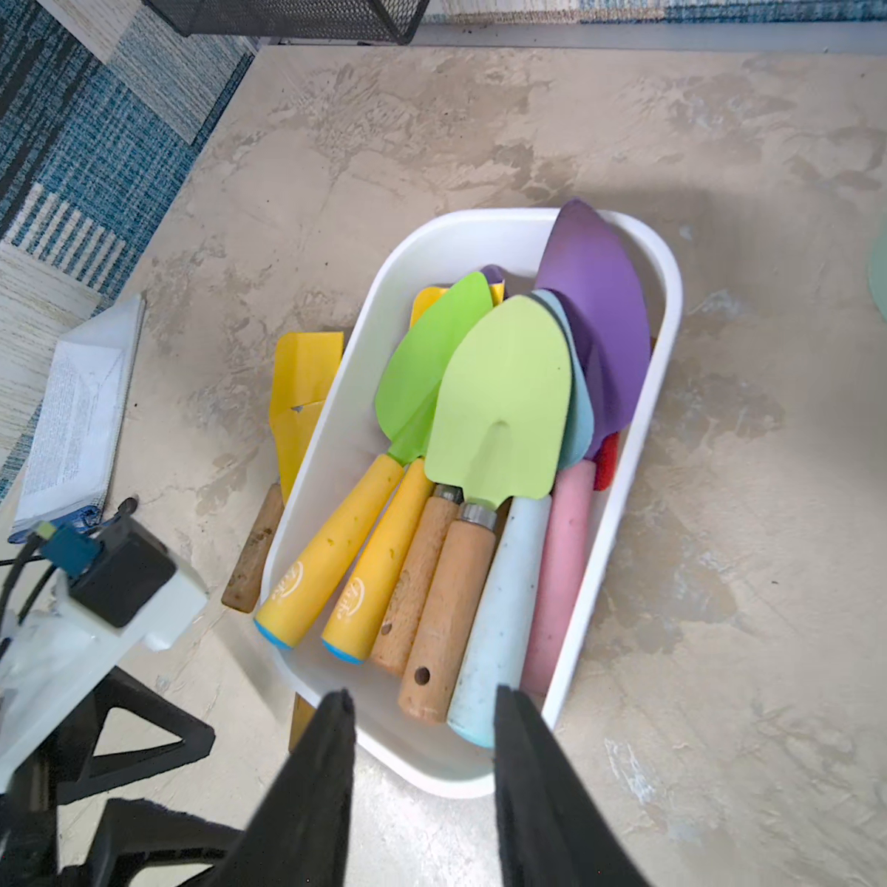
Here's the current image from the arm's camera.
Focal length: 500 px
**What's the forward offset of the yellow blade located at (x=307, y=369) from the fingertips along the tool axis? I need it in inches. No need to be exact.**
Roughly 11 in ahead of the tips.

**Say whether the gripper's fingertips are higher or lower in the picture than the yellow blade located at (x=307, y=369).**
In the picture, the gripper's fingertips appear lower than the yellow blade located at (x=307, y=369).

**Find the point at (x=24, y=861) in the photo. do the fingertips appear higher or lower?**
In the photo, the fingertips appear higher than the point at (x=24, y=861).

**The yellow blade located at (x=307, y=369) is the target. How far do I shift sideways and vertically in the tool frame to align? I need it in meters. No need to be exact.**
Go 0.09 m to the left and 0.03 m down.

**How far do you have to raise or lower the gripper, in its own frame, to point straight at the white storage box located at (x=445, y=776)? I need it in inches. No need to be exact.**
Go 4 in down.

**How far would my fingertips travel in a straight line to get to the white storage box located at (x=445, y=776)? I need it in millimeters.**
Roughly 129 mm.

